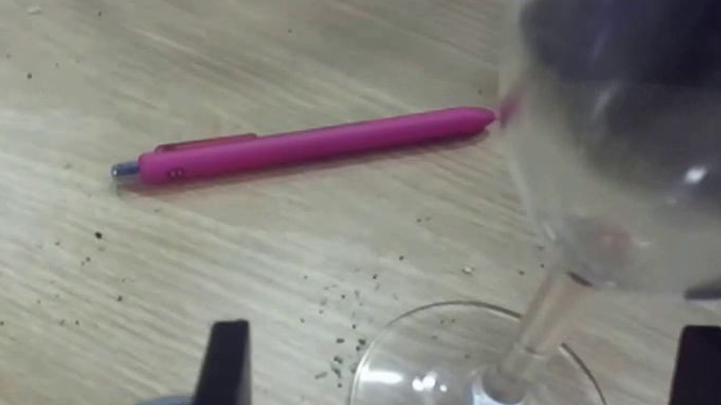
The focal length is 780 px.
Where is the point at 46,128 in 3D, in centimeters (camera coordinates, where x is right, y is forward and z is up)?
(-11.7, 28.9, 2.8)

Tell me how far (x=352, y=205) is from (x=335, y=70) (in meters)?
0.072

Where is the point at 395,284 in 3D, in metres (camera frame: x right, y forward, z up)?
(0.012, 0.271, -0.028)

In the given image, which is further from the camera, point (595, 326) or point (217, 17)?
point (217, 17)

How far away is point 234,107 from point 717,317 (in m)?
0.196

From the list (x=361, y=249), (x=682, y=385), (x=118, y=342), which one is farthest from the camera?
(x=361, y=249)

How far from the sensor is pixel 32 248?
0.256 meters

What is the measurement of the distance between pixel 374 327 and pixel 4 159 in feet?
0.477

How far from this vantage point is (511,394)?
0.244 meters

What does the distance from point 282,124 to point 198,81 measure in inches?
1.55

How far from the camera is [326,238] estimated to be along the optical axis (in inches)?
10.96

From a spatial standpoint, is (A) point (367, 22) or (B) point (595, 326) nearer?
(B) point (595, 326)

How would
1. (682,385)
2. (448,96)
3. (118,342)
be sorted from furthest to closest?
(448,96) → (118,342) → (682,385)

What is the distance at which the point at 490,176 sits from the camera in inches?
12.18

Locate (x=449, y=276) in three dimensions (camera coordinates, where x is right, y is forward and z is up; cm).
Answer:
(3.1, 27.6, -2.6)

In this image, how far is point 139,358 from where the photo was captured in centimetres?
23.8

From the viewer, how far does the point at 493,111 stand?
32.0 centimetres

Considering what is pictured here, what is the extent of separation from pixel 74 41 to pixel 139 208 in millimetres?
92

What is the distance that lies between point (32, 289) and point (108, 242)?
29mm

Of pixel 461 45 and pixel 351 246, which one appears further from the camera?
pixel 461 45

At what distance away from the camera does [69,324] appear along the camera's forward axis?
24.1 cm

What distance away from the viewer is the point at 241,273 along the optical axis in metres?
0.264

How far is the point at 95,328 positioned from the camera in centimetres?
24.2
